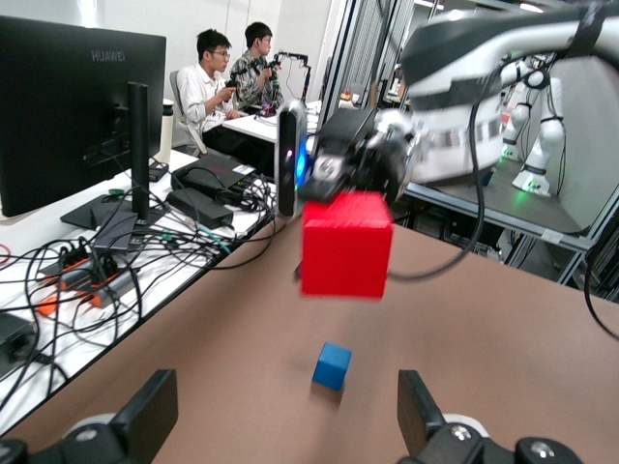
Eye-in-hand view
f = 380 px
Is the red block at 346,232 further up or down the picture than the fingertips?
up
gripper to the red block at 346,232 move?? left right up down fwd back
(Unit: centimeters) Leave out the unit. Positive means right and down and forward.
3.5, -5.6, 11.0
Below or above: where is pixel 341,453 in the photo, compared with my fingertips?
below
